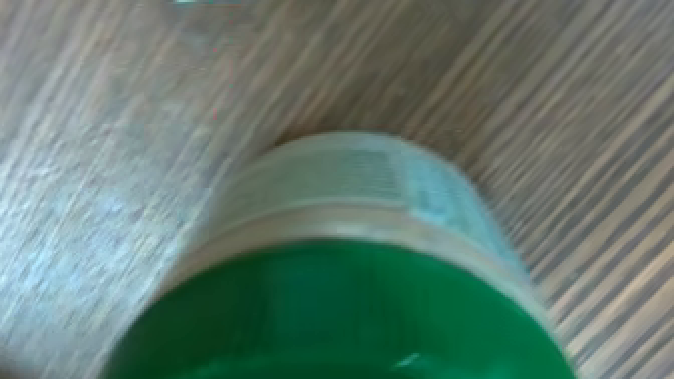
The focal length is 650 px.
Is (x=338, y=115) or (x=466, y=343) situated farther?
(x=338, y=115)

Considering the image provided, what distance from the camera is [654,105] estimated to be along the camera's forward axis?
0.426 ft

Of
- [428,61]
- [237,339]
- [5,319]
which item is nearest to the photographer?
[237,339]

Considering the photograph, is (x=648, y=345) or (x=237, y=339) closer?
(x=237, y=339)

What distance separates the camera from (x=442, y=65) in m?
0.129

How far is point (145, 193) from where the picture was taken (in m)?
0.141

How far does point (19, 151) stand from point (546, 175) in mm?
112

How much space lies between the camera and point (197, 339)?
6.3 cm

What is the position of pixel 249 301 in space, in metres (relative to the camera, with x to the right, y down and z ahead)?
(-0.009, 0.012, 0.066)

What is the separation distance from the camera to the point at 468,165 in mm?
136

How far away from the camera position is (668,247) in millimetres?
139

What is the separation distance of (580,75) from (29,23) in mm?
110

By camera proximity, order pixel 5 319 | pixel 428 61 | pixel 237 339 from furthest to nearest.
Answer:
pixel 5 319 > pixel 428 61 > pixel 237 339

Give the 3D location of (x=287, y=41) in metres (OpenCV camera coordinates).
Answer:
(-0.010, -0.029, 0.129)

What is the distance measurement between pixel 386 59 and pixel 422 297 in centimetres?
7.3

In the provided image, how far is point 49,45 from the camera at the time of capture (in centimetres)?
13.2

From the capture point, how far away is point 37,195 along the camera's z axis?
142 millimetres

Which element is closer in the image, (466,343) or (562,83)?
(466,343)

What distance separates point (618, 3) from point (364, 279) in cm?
8.7

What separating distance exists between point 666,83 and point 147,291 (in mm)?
118

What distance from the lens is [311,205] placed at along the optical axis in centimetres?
8.8

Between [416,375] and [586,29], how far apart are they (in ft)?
0.306

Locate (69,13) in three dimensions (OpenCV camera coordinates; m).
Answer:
(-0.053, -0.035, 0.130)
